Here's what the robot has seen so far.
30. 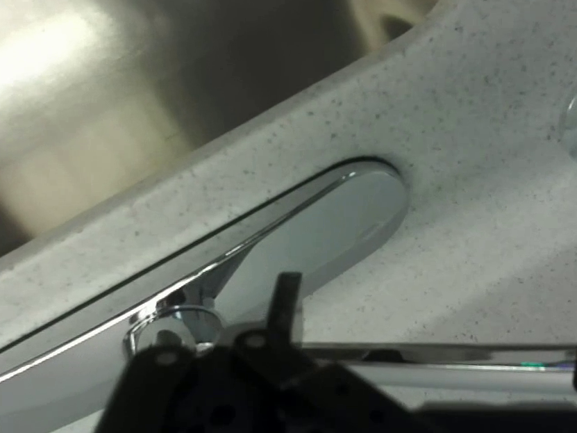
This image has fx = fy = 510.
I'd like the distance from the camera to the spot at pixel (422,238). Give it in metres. 0.29m
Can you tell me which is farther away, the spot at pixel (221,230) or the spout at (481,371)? the spot at pixel (221,230)
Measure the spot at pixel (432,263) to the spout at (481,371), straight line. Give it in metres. 0.16m
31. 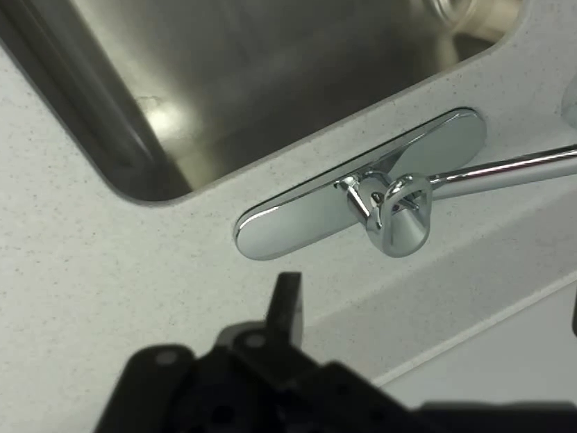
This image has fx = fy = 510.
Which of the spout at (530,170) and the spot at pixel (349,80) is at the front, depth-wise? the spout at (530,170)
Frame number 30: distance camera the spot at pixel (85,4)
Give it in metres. 0.16m
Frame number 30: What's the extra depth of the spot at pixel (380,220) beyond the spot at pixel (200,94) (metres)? 0.06m
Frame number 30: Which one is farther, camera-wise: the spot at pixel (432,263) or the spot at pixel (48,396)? the spot at pixel (432,263)
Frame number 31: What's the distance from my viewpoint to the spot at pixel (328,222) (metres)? 0.47m
